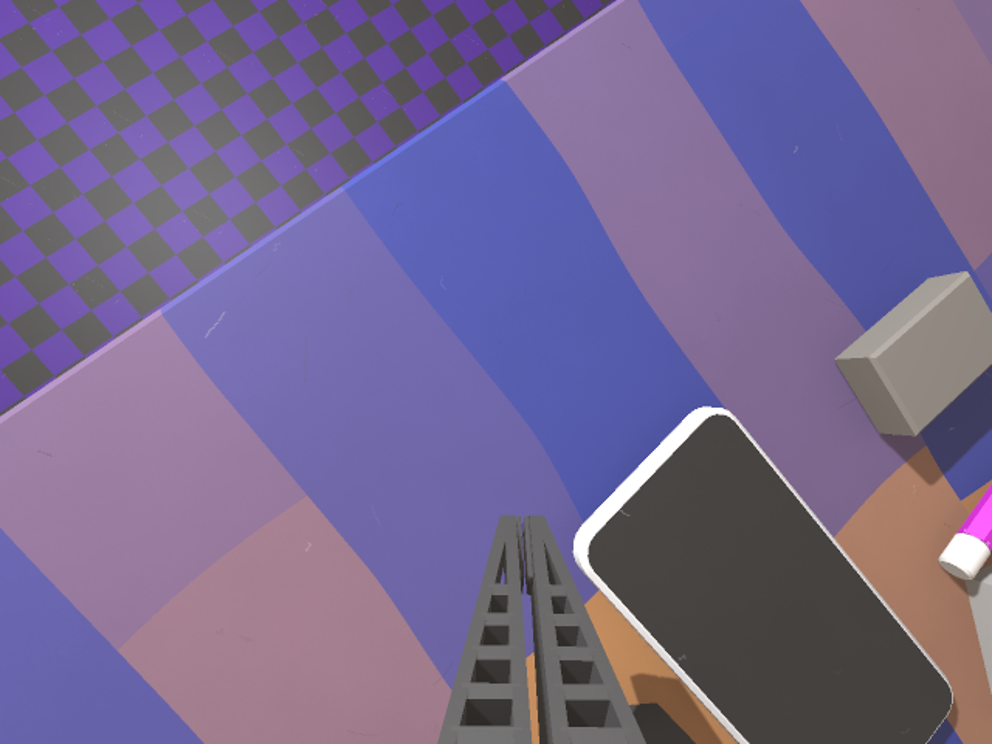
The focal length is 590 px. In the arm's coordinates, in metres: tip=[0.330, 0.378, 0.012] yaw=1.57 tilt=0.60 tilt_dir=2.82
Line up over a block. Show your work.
Block: at (921, 354)
Going straight down, the gripper lands at: (480, 491)
Gap right in the picture ≈ 0.143 m
Gap up in the picture ≈ 0.045 m
Picture right, in the arm's axes = (cos(yaw), sin(yaw)) = (cos(1.57), sin(1.57)) = (0.001, 1.000)
Picture up, in the arm's axes = (-sin(yaw), cos(yaw)) = (-1.000, 0.001)
Move = gap right × picture right + gap up × picture up = 0.143 × (0.001, 1.000) + 0.045 × (-1.000, 0.001) = (-0.045, 0.143) m
Target = tip + move = (0.330, 0.378) + (-0.045, 0.143) = (0.285, 0.521) m
Length of the move = √((-0.045)² + 0.143²) = 0.150 m
Lined up already (within 0.02 m)? 0.150 ≥ 0.02, so no
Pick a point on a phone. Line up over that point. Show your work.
Phone: at (757, 599)
Going straight down, the gripper lands at: (480, 491)
Gap right in the picture ≈ 0.088 m
Gap up in the picture ≈ -0.033 m
Picture right, in the arm's axes = (cos(yaw), sin(yaw)) = (cos(1.57), sin(1.57)) = (0.001, 1.000)
Picture up, in the arm's axes = (-sin(yaw), cos(yaw)) = (-1.000, 0.001)
Move = gap right × picture right + gap up × picture up = 0.088 × (0.001, 1.000) + (-0.033) × (-1.000, 0.001) = (0.033, 0.088) m
Target = tip + move = (0.330, 0.378) + (0.033, 0.088) = (0.363, 0.466) m
Length of the move = √(0.033² + 0.088²) = 0.094 m
Lined up already (within 0.02 m)? 0.094 ≥ 0.02, so no
